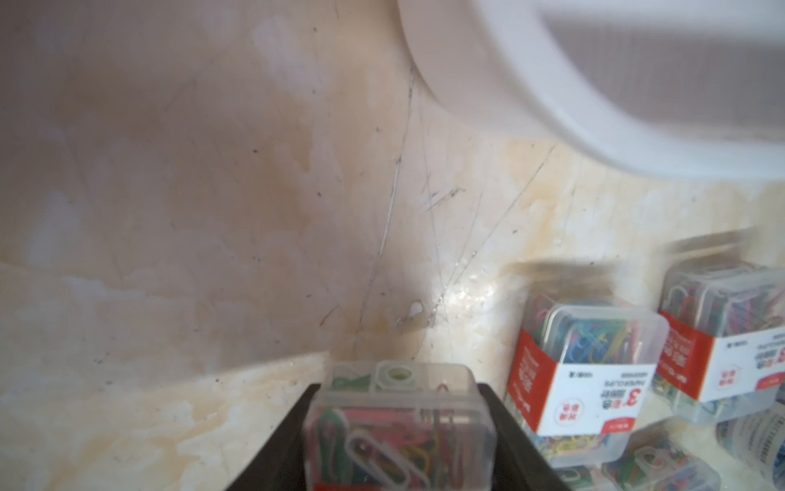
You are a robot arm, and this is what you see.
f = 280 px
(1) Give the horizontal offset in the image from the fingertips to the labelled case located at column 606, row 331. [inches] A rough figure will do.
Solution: That's 3 in to the right.
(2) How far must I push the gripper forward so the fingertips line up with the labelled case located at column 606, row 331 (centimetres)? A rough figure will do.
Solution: Approximately 2 cm.
